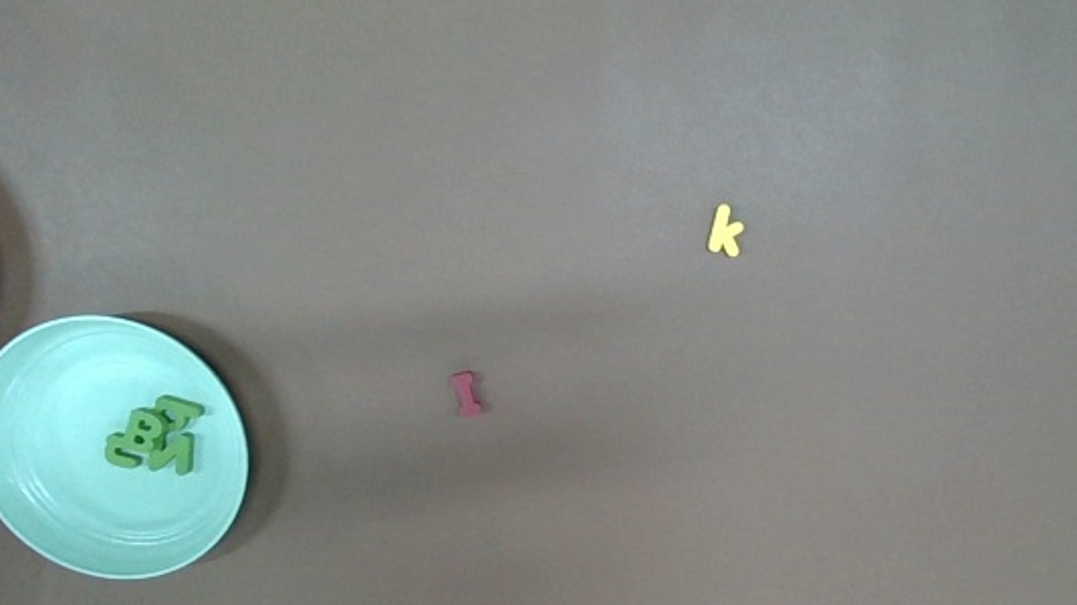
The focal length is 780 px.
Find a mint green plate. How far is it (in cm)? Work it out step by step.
Pixel: (71, 378)
Opposite edges: (121, 319), (121, 577)
Apparent span = 577 - 319 = 258 px
Real span: about 19.5 cm
Depth = focal length * real span / apparent span = 780 * 19.5 / 258 = 59.0 cm
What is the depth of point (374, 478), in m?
0.59
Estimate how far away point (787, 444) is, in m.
0.59
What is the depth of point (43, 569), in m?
0.60
